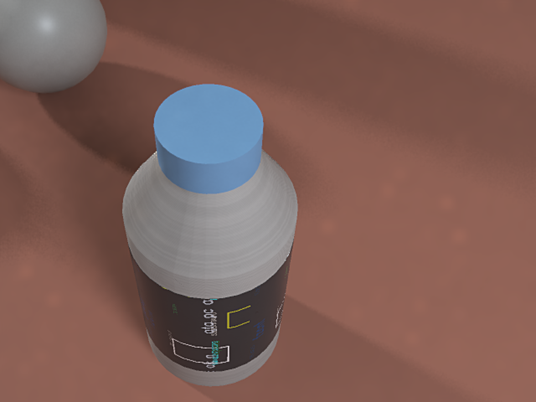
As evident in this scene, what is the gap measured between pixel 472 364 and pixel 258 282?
11.9 centimetres

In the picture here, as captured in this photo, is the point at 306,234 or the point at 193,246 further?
the point at 306,234

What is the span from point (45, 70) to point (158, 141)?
167mm

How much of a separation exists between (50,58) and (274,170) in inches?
6.41

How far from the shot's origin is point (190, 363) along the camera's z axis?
0.808 ft

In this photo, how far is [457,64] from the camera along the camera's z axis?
38.6 cm

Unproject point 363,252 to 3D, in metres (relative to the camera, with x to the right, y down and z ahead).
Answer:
(0.044, 0.024, 0.304)

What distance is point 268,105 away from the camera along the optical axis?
35.7cm

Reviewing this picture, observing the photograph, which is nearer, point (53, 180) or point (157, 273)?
point (157, 273)

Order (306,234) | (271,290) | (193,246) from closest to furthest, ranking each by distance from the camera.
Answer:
(193,246)
(271,290)
(306,234)

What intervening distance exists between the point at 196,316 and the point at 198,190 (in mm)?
52

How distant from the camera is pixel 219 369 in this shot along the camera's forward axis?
0.817 feet

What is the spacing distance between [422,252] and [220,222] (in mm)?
147

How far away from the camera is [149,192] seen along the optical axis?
0.636 feet

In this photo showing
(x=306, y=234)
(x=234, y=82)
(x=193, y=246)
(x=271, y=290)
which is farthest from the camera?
(x=234, y=82)

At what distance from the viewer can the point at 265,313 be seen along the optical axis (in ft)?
0.75

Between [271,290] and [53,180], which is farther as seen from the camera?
[53,180]

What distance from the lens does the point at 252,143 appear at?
0.18 metres

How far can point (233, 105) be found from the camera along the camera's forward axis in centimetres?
18.5

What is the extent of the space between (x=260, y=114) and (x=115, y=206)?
149 millimetres

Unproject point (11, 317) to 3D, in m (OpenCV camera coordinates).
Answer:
(-0.107, 0.049, 0.275)

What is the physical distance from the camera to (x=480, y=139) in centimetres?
35.1

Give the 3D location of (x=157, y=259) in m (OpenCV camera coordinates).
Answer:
(-0.033, 0.017, 0.195)
